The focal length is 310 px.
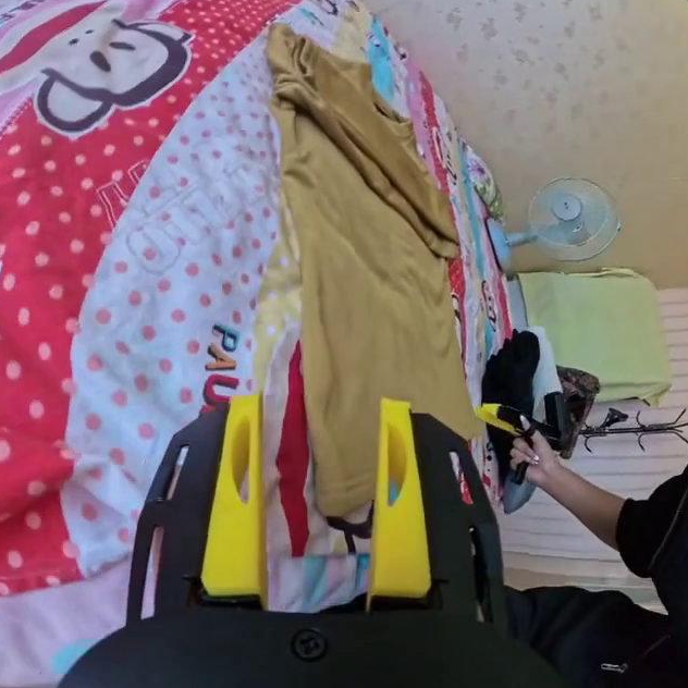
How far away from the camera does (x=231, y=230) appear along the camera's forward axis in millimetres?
223

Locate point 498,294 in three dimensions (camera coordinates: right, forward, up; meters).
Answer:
(0.646, 1.213, 0.228)

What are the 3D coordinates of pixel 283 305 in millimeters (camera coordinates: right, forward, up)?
(-51, 259, 34)

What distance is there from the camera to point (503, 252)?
4.471 ft

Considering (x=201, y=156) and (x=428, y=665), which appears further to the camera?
(x=201, y=156)

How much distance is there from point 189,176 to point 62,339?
15.1 centimetres

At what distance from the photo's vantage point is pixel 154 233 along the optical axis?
175 mm

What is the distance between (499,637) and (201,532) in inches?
2.86

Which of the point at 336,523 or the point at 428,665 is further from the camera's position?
the point at 336,523

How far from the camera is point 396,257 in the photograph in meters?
0.47

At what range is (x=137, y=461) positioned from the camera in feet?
0.44

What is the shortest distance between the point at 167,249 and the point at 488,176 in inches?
63.24

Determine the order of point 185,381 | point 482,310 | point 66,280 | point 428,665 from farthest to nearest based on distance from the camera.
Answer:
point 482,310
point 185,381
point 66,280
point 428,665

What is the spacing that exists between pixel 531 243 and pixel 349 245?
1508 millimetres

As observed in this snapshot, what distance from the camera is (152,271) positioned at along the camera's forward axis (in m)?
0.17

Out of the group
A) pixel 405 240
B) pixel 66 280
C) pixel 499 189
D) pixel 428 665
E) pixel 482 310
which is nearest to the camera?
pixel 428 665

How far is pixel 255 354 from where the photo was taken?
0.22m

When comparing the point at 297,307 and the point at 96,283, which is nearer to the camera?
the point at 96,283

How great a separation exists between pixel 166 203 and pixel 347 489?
279mm

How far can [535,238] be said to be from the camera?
4.520ft

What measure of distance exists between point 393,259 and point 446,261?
0.27 m

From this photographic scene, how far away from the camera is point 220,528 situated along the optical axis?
0.207 ft

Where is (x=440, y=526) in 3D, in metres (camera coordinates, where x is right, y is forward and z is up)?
(0.026, 0.069, -0.047)
